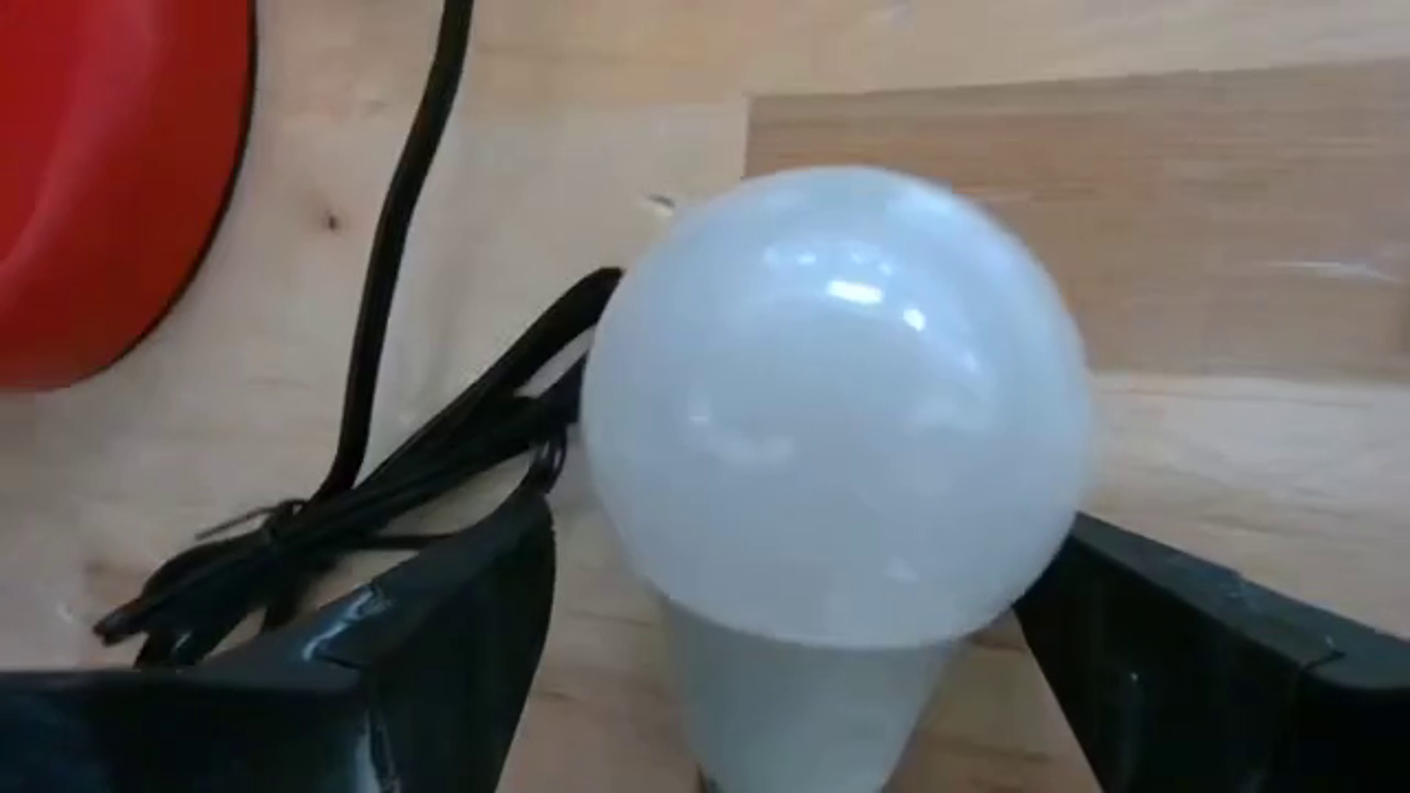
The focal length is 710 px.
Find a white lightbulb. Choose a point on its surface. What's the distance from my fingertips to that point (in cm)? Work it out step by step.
Where the fingertips would meet: at (788, 521), depth ≈ 10.9 cm
White lightbulb: at (838, 441), depth ≈ 6.9 cm
Forward = object depth − fingertip depth = 6.9 − 10.9 = -4.0 cm
Right of the fingertips ≈ 0.1 cm
Down from the fingertips ≈ -1.4 cm
Straight-line distance = √(forward² + right² + down²) = √((-4.0)² + 0.1² + (-1.4)²) = 4.2 cm
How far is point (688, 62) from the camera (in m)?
0.115
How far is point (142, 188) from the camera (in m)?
0.132
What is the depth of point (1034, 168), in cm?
10.0
